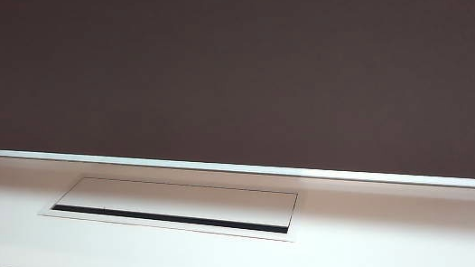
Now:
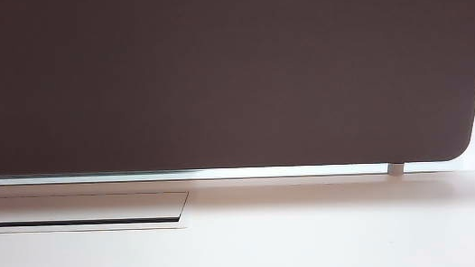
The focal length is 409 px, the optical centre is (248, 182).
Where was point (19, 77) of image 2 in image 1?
[145, 75]
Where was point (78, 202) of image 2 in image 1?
[193, 194]
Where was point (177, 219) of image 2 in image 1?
[286, 229]
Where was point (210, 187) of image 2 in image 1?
[318, 190]
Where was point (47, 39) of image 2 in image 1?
[171, 41]
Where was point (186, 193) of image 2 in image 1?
[295, 195]
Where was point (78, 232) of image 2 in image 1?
[194, 232]
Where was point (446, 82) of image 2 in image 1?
out of view
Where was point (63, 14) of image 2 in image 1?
[187, 18]
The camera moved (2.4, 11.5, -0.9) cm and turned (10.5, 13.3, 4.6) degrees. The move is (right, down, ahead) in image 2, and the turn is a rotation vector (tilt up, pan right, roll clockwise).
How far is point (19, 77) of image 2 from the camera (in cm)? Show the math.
Match in image 1: (145, 75)
Lens distortion: small
With the camera's turn undone = (145, 75) rotated by (-10.5, -13.3, -4.6) degrees = (35, 159)
Disparity in y = 159 − 77 = 82 px
Pixels from centre = 159 − 182 = -23 px
Depth = (focal length × move down − pixels from centre × move ahead) / disparity = (409 × 11.5 − (-23) × (-0.9)) / 82 = (4703.5 − 20.7) / 82 = 4682.8 / 82 = 57.1 cm
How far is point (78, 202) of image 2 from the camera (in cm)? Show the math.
Match in image 1: (193, 194)
Lens distortion: small
With the camera's turn undone = (193, 194) rotated by (-10.5, -13.3, -4.6) degrees = (93, 283)
Disparity in y = 283 − 202 = 81 px
Pixels from centre = 283 − 182 = 101 px
Depth = (focal length × move down − pixels from centre × move ahead) / disparity = (409 × 11.5 − 101 × (-0.9)) / 81 = (4703.5 − (-90.9)) / 81 = 4794.4 / 81 = 59.2 cm
